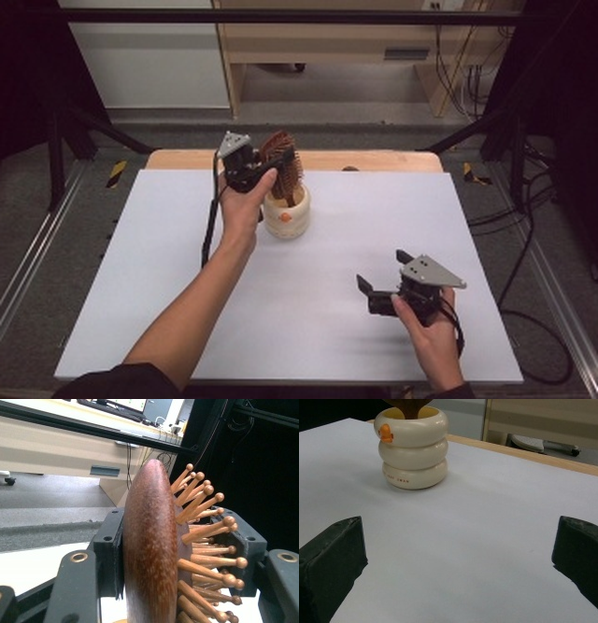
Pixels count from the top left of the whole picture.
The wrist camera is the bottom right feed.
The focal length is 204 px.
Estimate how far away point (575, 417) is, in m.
1.14
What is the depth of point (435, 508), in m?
0.27
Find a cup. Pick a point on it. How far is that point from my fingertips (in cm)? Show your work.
Where the fingertips would meet: at (456, 522), depth ≈ 11.2 cm
Cup: at (412, 445), depth ≈ 25.7 cm
Ahead = object depth − fingertip depth = 25.7 − 11.2 = 14.5 cm
Right of the fingertips ≈ -4.4 cm
Down from the fingertips ≈ -9.0 cm
Total distance = √(ahead² + right² + down²) = √(14.5² + (-4.4)² + (-9.0)²) = 17.6 cm
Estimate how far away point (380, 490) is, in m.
0.30
